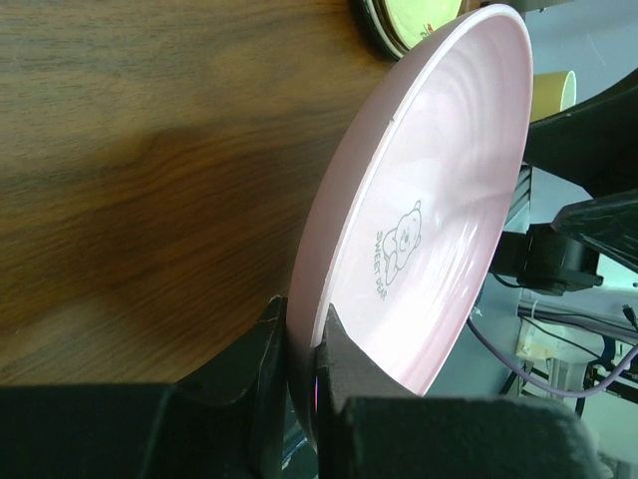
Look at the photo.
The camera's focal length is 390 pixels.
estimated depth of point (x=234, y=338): 25.9 cm
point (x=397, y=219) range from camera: 17.6 cm
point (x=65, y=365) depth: 18.3 cm
